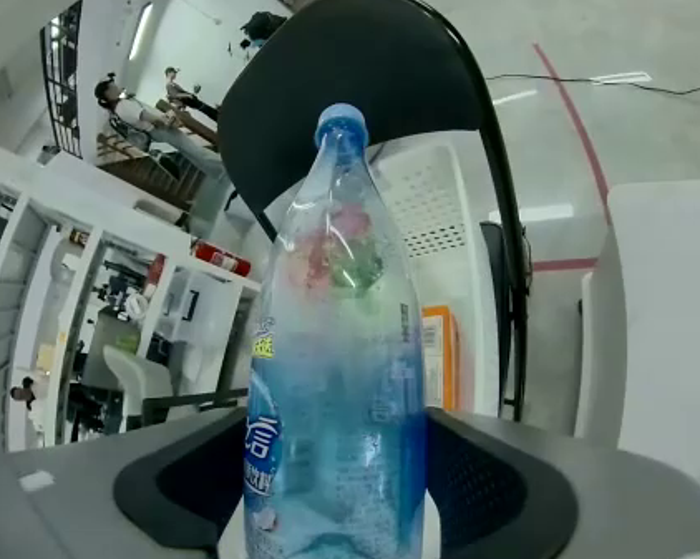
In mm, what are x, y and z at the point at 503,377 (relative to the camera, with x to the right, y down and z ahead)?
(219, 137, 314)

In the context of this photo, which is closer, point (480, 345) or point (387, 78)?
point (480, 345)

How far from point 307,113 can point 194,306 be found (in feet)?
4.142

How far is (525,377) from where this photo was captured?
0.404 m

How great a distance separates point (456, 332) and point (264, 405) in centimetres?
32.4

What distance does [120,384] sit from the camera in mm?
908

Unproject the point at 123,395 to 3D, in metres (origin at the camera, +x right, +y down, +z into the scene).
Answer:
(-1.173, 0.603, 0.943)

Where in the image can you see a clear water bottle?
(337, 337)

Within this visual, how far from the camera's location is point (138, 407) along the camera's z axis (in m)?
0.877

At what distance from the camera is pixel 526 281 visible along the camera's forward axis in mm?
304

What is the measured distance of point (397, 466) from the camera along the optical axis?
6.4cm

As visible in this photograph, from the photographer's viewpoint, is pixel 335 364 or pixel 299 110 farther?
pixel 299 110

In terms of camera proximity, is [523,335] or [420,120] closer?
[420,120]

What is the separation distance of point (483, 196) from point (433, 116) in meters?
0.740

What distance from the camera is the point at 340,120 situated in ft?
0.370

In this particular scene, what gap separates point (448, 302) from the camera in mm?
374

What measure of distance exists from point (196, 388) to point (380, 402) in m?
1.790

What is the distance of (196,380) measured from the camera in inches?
55.11
